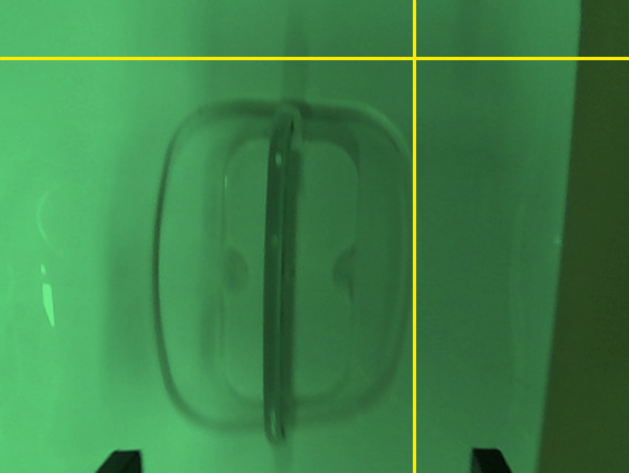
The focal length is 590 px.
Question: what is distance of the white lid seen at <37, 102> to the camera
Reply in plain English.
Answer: The camera is separated from the white lid seen at <37, 102> by 20.4cm.

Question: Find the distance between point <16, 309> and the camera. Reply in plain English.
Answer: The range from the camera to point <16, 309> is 20.9cm.

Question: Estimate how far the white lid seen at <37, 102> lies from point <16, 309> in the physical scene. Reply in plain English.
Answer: As the crow flies, point <16, 309> to the white lid seen at <37, 102> is 7.2cm.

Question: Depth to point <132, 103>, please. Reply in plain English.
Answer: The z-distance from the camera to point <132, 103> is 21.2cm.

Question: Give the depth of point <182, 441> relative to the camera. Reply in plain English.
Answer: The distance between the lens and point <182, 441> is 23.0cm.

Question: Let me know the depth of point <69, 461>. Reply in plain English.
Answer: The photo places point <69, 461> at a depth of 22.0cm.

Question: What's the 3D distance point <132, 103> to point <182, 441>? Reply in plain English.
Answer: The distance from point <132, 103> to point <182, 441> is 12.9cm.

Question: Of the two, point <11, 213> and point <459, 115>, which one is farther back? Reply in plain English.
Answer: Between point <11, 213> and point <459, 115>, the one lying at greater depth is point <459, 115>.

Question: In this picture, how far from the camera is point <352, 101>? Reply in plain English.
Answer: From the lens, point <352, 101> is about 23.0cm away.

